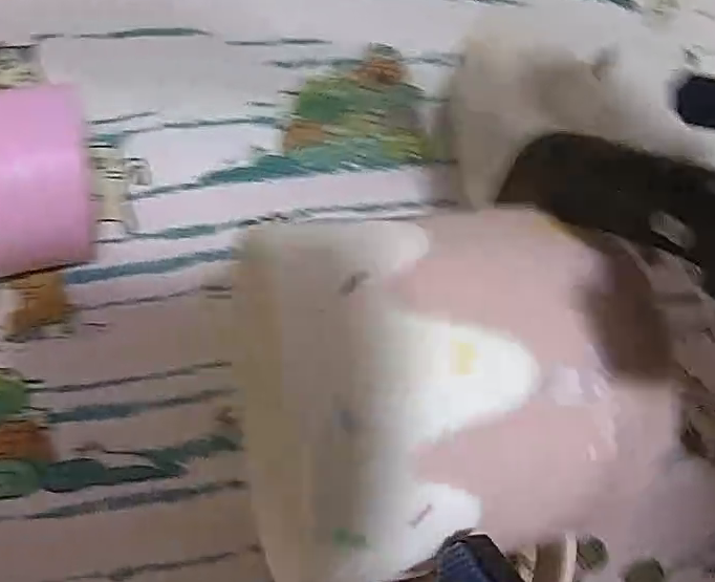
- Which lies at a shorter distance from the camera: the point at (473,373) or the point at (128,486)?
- the point at (473,373)
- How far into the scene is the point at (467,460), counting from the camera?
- 11.1cm
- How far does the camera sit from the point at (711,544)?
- 18.4cm
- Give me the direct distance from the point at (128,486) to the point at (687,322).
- 23.6cm
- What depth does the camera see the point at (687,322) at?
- 26.0cm
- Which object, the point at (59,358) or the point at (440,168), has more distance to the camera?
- the point at (440,168)
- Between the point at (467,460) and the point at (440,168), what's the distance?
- 21.0cm
